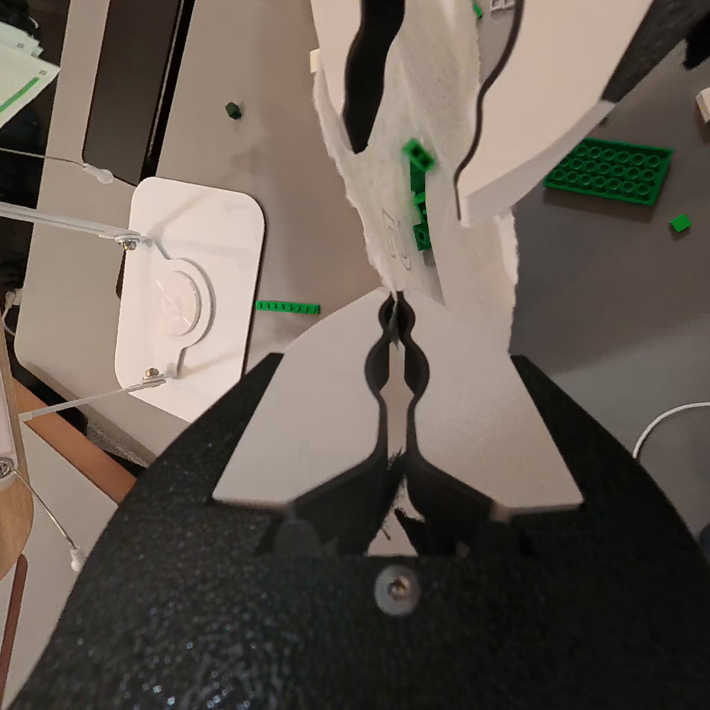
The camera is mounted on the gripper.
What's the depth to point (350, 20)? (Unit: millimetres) Point (350, 20) sits about 89 millimetres away.
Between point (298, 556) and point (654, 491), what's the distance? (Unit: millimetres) roughly 59 millimetres
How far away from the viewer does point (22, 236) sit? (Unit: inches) Looks like 70.7 inches.
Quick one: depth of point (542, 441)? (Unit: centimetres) Somewhere near 7.2 centimetres.
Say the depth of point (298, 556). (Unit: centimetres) I'd say 6.0 centimetres.
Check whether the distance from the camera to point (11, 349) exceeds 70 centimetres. yep
